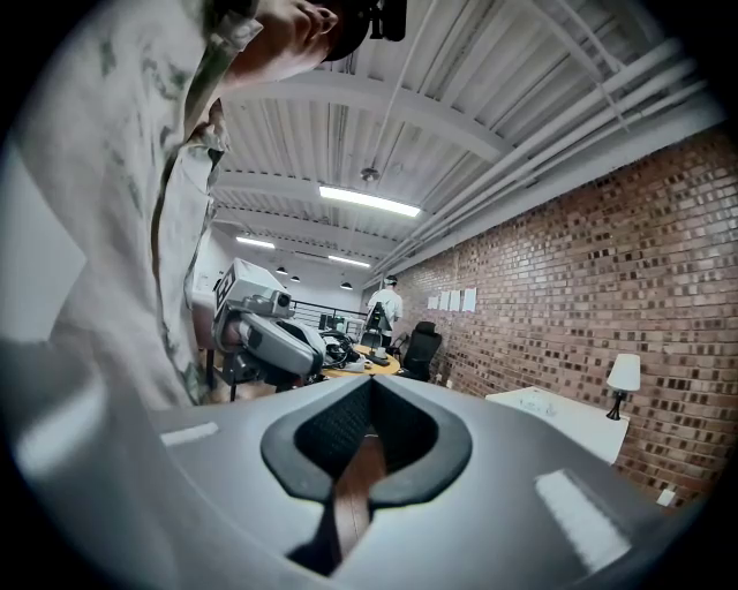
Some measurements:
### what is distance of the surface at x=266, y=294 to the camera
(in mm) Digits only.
200

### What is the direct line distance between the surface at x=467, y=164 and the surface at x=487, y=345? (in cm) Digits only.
198.6

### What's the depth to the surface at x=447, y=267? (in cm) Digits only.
253.5

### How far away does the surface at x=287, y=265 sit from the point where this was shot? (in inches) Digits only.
185.7

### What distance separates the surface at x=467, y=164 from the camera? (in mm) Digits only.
1543

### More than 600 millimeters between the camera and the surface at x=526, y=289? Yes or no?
yes

